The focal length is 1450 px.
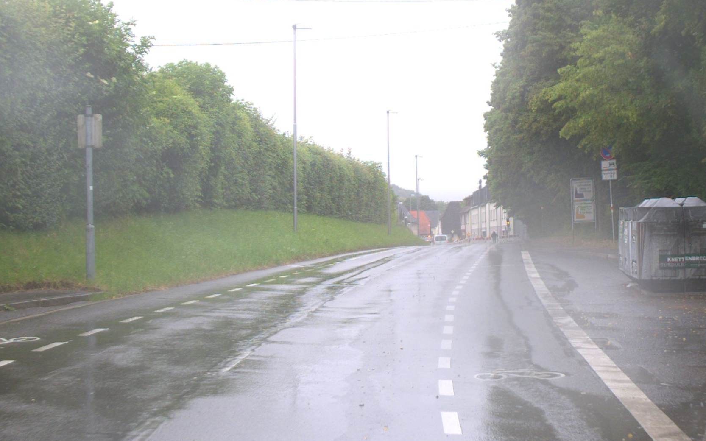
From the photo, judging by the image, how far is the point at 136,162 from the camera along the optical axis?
3216cm

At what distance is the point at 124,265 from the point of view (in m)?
27.4

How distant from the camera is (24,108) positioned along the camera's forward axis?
2520 cm

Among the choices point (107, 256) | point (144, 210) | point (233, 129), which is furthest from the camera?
point (233, 129)

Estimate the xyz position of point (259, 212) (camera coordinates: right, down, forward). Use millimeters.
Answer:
(-3167, -265, 49164)

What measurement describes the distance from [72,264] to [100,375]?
6.69ft

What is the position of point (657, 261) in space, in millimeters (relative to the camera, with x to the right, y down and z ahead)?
(5063, 683, 24140)

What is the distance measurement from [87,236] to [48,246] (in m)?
3.02

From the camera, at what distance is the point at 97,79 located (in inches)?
1160

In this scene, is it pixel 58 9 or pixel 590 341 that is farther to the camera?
pixel 58 9

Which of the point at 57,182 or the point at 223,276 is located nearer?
the point at 57,182

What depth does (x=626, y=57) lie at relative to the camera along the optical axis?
39.6 meters

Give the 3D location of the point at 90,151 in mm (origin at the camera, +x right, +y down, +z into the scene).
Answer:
(-5405, -1419, 29941)

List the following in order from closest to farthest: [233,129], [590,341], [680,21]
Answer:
[590,341], [680,21], [233,129]

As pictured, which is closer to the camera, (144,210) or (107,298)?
(107,298)

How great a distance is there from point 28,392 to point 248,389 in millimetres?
15570

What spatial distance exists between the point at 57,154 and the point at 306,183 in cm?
3599

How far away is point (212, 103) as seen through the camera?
42.7m

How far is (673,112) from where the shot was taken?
38660 mm

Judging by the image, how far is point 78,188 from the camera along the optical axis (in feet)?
96.5

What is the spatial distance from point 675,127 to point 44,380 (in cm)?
1942

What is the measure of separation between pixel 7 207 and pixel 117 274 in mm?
2365

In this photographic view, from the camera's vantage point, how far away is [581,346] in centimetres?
1618
